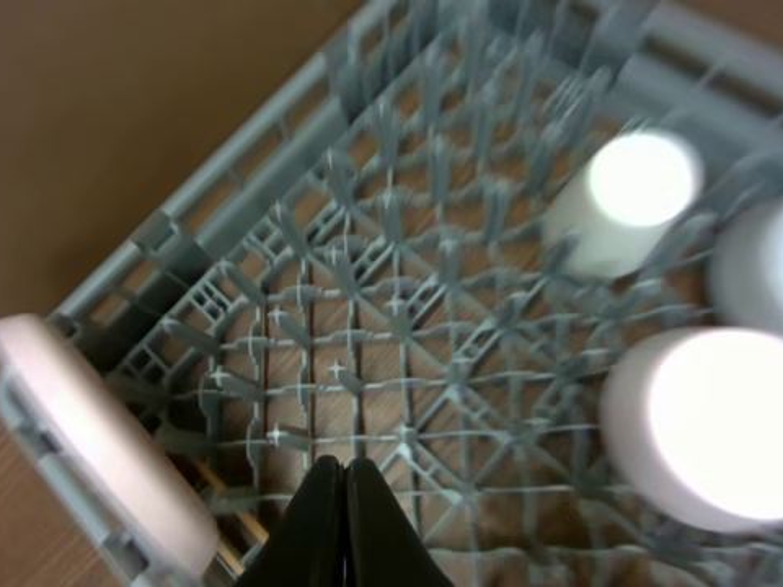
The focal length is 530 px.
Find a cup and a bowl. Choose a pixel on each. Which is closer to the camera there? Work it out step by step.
Cup: at (625, 203), depth ≈ 29.7 cm
Bowl: at (739, 426), depth ≈ 27.0 cm
Compare the depths: 27.0 < 29.7
Answer: bowl
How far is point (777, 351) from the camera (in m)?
0.28
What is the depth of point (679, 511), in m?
0.29
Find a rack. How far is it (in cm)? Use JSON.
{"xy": [397, 328], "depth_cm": 39.9}
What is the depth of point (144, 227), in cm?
36.2
